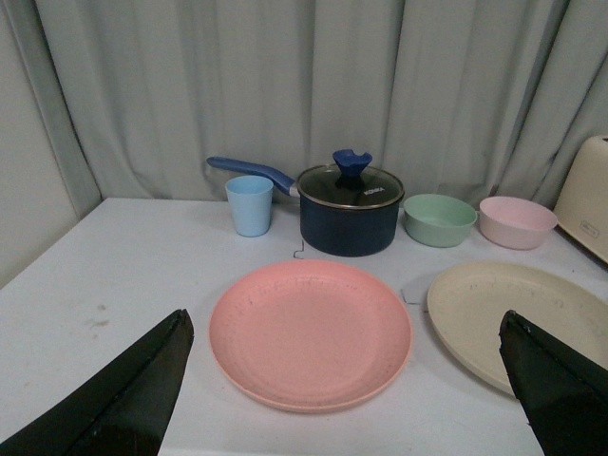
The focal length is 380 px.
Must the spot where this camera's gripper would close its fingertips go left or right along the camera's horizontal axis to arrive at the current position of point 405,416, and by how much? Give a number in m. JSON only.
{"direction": "right", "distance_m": 0.087}

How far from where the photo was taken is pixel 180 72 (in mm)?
577

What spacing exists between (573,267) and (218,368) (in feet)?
1.768

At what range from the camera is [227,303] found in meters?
0.453

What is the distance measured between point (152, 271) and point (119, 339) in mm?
132

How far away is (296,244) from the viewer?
2.011ft

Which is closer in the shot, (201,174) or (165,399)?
(165,399)

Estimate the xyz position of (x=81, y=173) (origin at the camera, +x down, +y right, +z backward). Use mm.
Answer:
(-107, -395, -668)

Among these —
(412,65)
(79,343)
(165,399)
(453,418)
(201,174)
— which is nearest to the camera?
(165,399)

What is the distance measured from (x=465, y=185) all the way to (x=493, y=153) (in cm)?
7.6

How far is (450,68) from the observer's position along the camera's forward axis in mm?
563

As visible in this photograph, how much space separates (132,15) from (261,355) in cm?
50.8

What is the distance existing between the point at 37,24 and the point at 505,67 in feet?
2.297

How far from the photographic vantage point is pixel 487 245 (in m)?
0.622

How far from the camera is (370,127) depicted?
62.6cm

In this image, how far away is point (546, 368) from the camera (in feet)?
0.270

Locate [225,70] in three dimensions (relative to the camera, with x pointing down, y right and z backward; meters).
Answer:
(-0.248, -0.119, -0.575)

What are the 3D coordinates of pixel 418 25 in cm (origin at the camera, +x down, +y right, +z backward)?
(-29.2, 16.1, -52.6)

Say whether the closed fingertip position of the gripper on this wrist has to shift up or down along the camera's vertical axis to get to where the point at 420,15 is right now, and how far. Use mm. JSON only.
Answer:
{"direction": "up", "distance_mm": 322}

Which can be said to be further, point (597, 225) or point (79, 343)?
point (597, 225)

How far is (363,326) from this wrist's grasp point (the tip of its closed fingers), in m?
0.366

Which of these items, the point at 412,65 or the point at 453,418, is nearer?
the point at 453,418

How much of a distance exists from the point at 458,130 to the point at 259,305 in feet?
1.435

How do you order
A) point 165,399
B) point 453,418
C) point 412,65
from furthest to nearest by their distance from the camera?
point 412,65
point 453,418
point 165,399

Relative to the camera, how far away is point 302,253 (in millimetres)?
595

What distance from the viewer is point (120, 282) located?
52.6cm

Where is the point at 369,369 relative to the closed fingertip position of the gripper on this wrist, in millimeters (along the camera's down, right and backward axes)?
(121, 60, -295)
